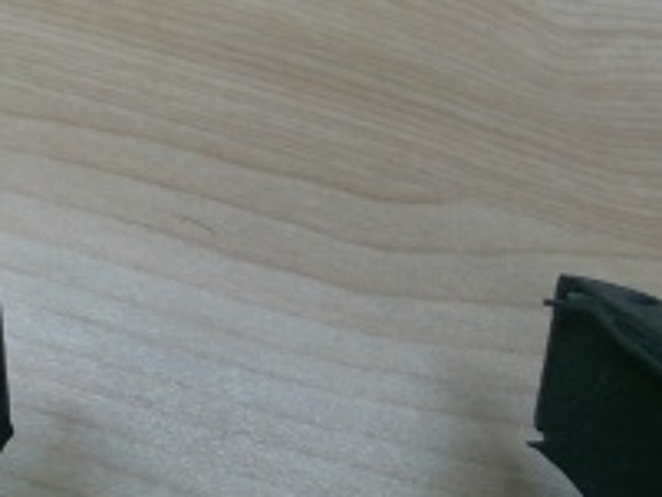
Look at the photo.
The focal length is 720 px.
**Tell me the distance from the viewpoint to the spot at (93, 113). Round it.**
The spot at (93, 113) sits about 13 cm away.

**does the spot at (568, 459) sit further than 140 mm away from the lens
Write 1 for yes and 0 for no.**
0

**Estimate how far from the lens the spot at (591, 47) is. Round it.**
About 15 cm.

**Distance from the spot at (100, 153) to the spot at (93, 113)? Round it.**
Close to 1 cm.

